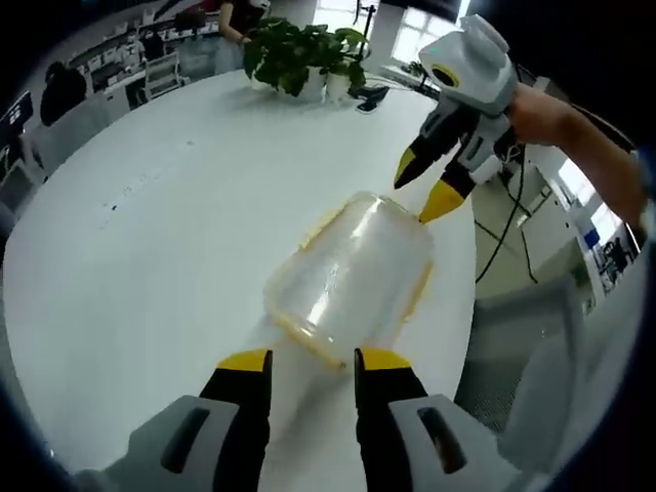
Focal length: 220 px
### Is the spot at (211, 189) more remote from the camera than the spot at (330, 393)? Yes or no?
Yes

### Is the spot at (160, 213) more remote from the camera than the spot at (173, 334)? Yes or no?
Yes

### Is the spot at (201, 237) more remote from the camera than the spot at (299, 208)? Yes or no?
No

